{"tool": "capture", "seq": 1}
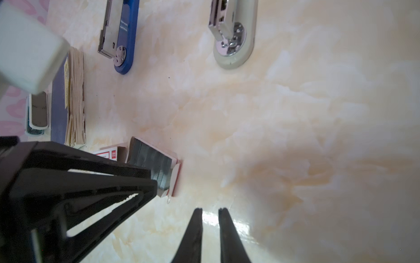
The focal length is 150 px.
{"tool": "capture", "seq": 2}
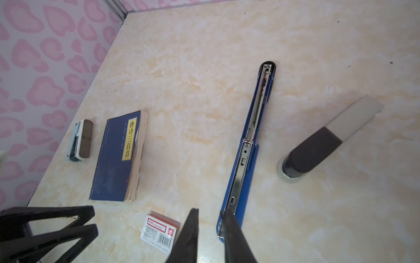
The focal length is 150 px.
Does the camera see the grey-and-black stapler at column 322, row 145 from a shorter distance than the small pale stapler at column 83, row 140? Yes
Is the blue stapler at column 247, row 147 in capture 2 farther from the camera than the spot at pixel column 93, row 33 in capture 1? No
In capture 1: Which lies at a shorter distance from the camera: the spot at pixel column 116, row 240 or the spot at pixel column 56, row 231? The spot at pixel column 56, row 231
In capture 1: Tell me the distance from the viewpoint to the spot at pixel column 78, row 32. 32.8 centimeters
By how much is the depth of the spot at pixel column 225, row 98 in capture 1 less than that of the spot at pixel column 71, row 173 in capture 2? 26.0 centimeters
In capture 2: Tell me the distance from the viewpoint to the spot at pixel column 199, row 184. 27.5 centimeters
